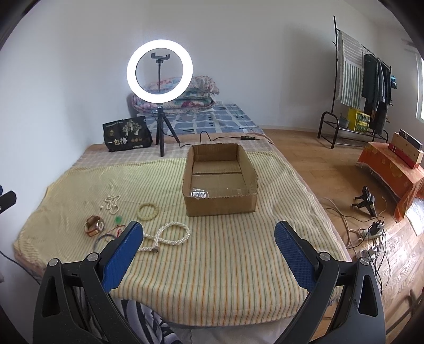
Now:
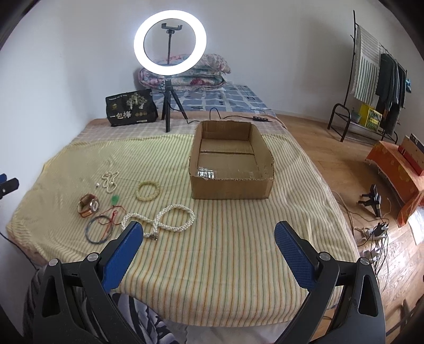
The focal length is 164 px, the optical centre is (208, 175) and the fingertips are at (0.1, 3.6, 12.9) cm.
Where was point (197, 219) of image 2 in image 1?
[193, 233]
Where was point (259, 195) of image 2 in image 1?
[246, 209]
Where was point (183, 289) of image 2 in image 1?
[183, 292]
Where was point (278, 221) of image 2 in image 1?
[270, 227]
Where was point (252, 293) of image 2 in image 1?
[244, 293]
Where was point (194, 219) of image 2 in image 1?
[190, 233]
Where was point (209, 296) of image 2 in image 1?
[206, 298]
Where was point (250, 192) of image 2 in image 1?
[238, 207]
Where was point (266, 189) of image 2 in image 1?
[252, 203]
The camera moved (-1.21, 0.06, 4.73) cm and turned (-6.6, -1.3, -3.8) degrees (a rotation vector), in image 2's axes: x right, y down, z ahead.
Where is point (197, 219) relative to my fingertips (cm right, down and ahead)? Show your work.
In image 1: (193, 233)
Lens distortion: small
Corrected for the turn = (193, 233) rotated by (6.6, 1.3, 3.8) degrees = (194, 211)
Parallax in y = 211 − 219 = -8 px, too small to triangulate
Estimated depth ≈ 29.5 cm
Right of the camera ≈ -2.0 cm
Down from the camera ≈ 8.1 cm
From the fingertips = (right, down, depth) − fingertips = (-2.0, 8.1, 29.5) − (0.1, 3.6, 12.9) = (-2.1, 4.5, 16.6) cm
Is that point where the fingertips would close? no
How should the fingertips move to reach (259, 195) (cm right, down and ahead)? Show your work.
In image 1: (246, 209)
Lens distortion: too large to triangulate
Estimated depth ≈ 31.5 cm
Right of the camera ≈ 10.2 cm
Down from the camera ≈ 3.8 cm
From the fingertips = (right, down, depth) − fingertips = (10.2, 3.8, 31.5) − (0.1, 3.6, 12.9) = (10.1, 0.2, 18.6) cm
Is that point where the fingertips would close? no
